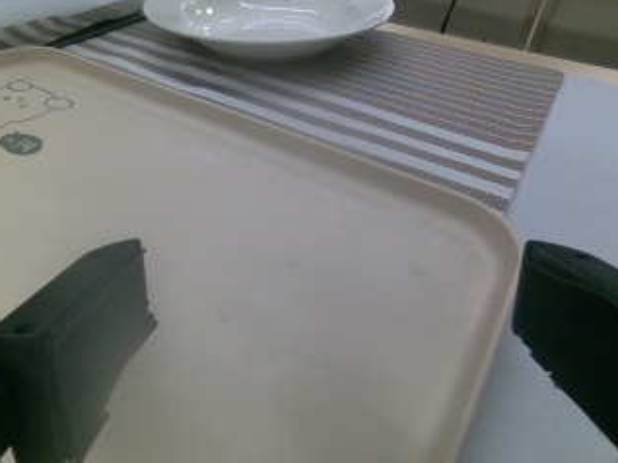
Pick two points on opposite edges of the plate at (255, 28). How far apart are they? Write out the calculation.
Real size ~ 15.2 cm
Opposite edges: (162, 28), (372, 28)
Size in pixels = 372 - 162 = 210 px
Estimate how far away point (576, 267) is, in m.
0.08
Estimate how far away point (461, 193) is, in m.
0.21
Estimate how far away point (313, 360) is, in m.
0.14
